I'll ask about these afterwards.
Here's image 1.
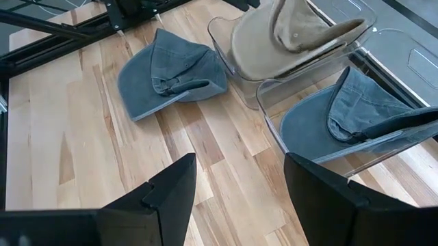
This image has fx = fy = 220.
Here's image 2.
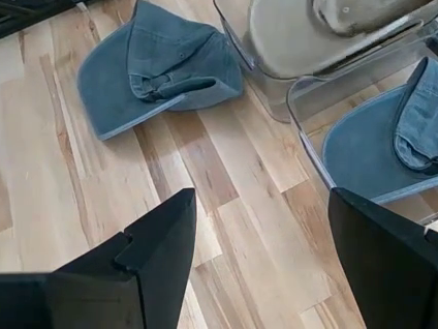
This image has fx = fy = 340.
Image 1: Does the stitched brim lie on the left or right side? left
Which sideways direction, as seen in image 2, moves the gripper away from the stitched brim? right
